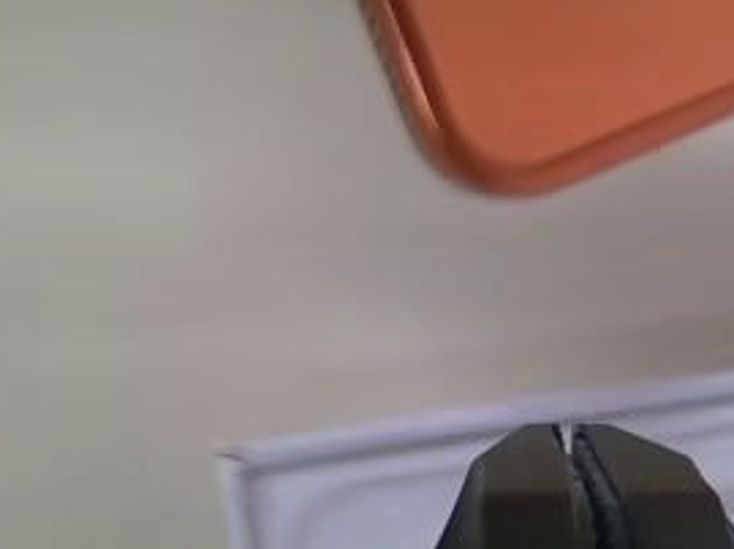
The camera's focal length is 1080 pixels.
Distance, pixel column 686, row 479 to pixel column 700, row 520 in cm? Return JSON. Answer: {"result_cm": 0.6}
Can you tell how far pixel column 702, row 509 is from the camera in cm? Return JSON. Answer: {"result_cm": 7.2}
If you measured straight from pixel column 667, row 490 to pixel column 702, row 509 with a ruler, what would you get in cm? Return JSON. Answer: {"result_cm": 0.3}
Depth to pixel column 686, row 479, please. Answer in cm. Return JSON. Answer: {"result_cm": 7.7}
